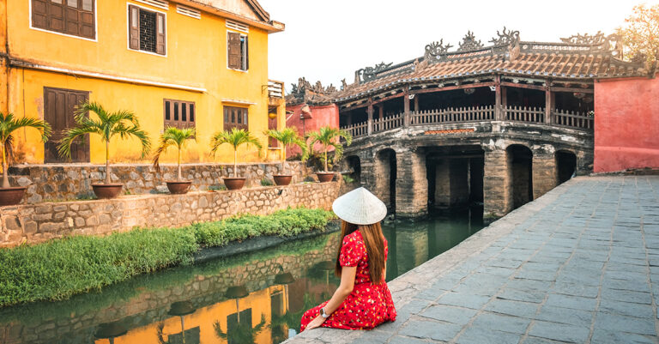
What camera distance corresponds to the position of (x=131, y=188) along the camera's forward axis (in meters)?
12.3

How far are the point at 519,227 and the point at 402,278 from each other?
3.34 m

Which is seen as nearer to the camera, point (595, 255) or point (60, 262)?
point (595, 255)

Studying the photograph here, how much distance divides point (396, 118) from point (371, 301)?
634 inches

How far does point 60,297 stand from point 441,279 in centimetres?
706

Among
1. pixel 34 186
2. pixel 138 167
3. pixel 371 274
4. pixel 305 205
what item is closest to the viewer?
pixel 371 274

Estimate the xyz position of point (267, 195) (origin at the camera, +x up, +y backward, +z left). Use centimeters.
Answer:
(-78, -1444, 209)

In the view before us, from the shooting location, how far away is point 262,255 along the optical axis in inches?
478

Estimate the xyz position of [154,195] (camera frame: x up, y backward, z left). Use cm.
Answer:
(-64, -1182, 481)

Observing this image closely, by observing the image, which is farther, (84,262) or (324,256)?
(324,256)

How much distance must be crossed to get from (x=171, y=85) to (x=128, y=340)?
9.37 meters

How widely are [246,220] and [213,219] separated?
1.00 metres

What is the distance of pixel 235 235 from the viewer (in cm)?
1217

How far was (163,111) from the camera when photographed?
13.9 m

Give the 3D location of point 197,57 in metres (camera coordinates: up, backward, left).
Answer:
(4.03, -15.05, 4.62)

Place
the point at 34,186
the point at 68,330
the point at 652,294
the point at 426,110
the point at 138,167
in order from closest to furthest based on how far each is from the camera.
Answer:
the point at 652,294, the point at 68,330, the point at 34,186, the point at 138,167, the point at 426,110

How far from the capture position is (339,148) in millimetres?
18359

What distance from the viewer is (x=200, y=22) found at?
49.7ft

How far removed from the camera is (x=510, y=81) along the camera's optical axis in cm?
1717

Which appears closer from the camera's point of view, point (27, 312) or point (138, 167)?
point (27, 312)

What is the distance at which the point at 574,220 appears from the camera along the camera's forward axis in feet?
25.0

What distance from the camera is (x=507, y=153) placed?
1686cm

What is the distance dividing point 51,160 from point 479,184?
63.8 feet
